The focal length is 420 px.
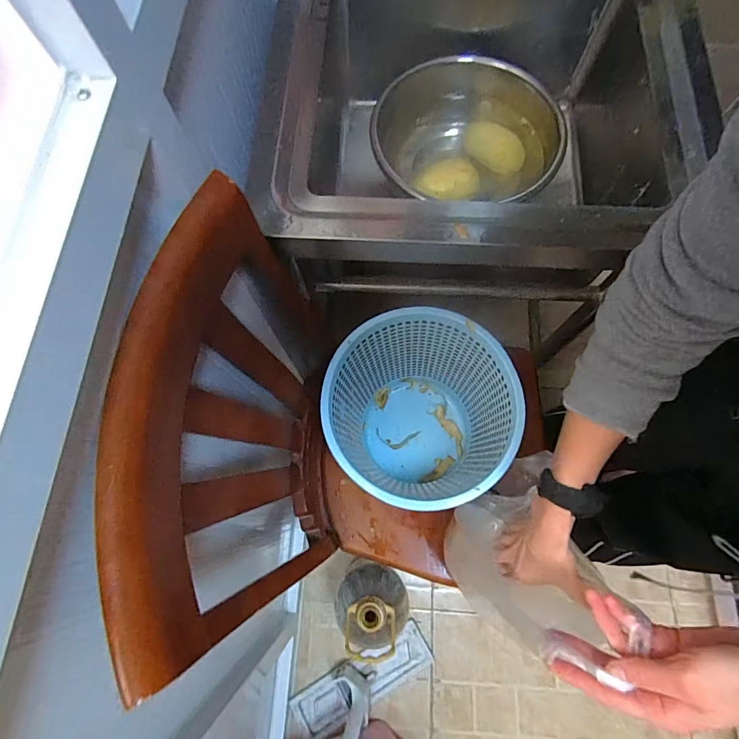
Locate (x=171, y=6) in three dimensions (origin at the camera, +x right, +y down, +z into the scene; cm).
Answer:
(-38.2, -70.0, 80.6)

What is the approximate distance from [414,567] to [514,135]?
789mm

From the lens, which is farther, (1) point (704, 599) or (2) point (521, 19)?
(1) point (704, 599)

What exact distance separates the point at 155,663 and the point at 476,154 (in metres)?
0.843

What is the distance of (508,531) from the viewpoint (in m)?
0.515

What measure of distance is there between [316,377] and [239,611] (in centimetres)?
38.3

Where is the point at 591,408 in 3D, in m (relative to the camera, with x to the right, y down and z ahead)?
(0.197, 0.035, 0.371)

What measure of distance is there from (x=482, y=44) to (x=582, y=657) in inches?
35.99

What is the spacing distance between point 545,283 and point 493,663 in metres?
0.943

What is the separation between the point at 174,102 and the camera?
721 mm

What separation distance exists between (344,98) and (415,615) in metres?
1.195

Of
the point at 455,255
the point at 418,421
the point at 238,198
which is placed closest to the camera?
the point at 238,198

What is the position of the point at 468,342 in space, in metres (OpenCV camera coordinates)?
(0.144, -0.040, 0.609)

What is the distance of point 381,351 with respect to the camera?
2.154 feet

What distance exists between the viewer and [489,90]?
0.754 m

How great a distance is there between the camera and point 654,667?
0.297m

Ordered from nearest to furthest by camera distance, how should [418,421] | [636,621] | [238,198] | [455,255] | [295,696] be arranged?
[636,621] → [238,198] → [455,255] → [418,421] → [295,696]

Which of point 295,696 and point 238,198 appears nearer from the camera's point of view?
point 238,198

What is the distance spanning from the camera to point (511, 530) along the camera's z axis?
0.511 m

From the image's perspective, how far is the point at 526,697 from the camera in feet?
3.328

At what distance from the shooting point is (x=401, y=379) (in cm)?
77.8

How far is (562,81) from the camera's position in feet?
2.719
